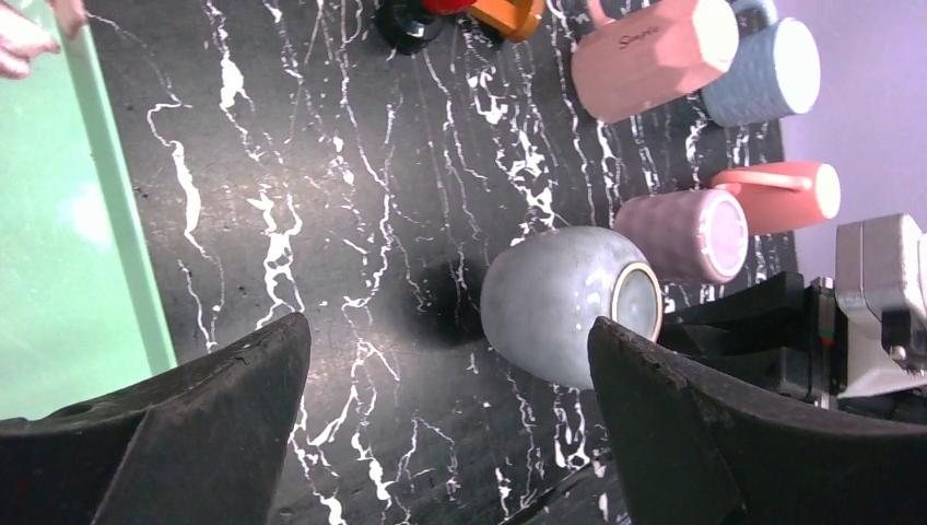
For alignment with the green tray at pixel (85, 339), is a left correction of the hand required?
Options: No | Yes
Yes
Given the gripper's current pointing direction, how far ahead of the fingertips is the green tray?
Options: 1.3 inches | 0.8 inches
1.3 inches
